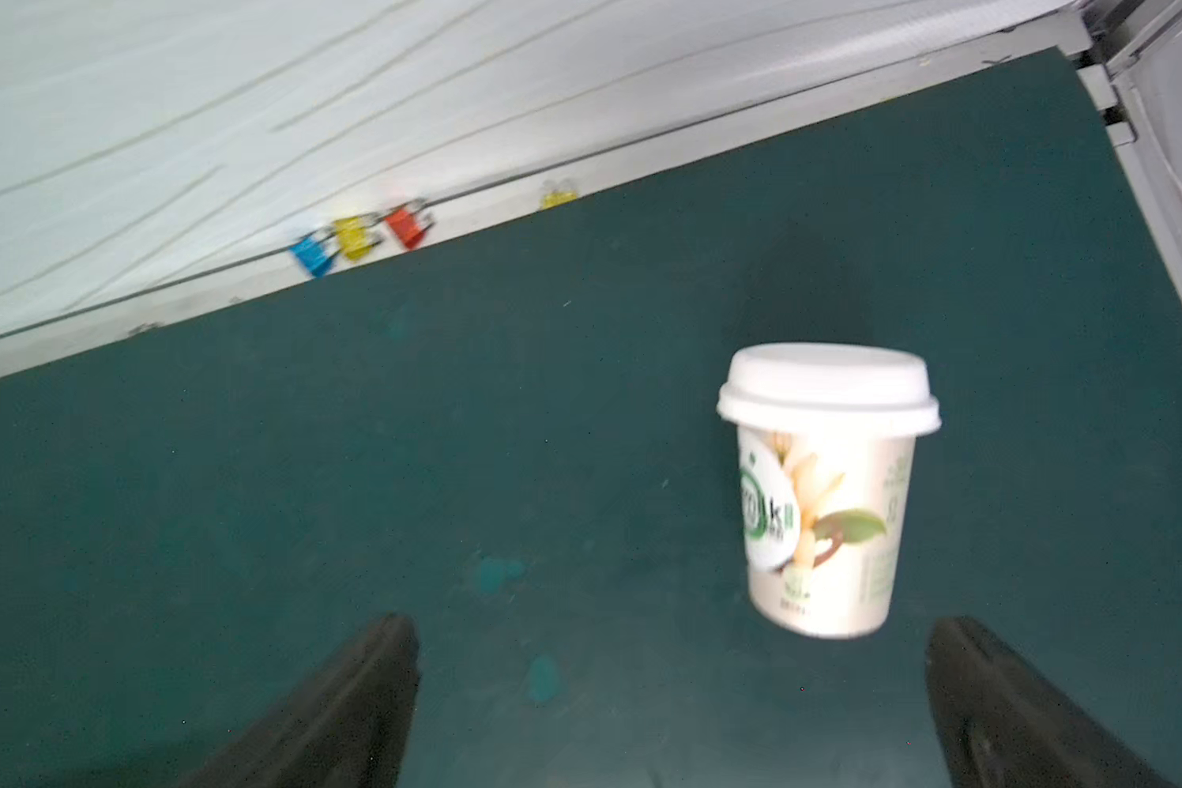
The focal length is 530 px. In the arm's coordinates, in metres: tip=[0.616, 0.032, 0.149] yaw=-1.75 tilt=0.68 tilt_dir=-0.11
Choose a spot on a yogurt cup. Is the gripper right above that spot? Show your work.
Yogurt cup: pixel (832, 408)
Going straight down, the gripper lands at: (681, 547)
Gap right in the picture ≈ 0.047 m
Gap up in the picture ≈ 0.047 m
Picture right, in the arm's axes = (cos(yaw), sin(yaw)) = (cos(-1.75), sin(-1.75)) = (-0.178, -0.984)
Picture up, in the arm's axes = (-sin(yaw), cos(yaw)) = (0.984, -0.178)
Move = gap right * picture right + gap up * picture up = 0.047 * (-0.178, -0.984) + 0.047 * (0.984, -0.178) = (0.038, -0.055) m
New position = tip + move = (0.616, 0.032) + (0.038, -0.055) = (0.654, -0.023) m
Length of the move = sqrt(0.038^2 + (-0.055)^2) = 0.067 m
Lined up (within 0.02 m)? 0.067 >= 0.02, so no
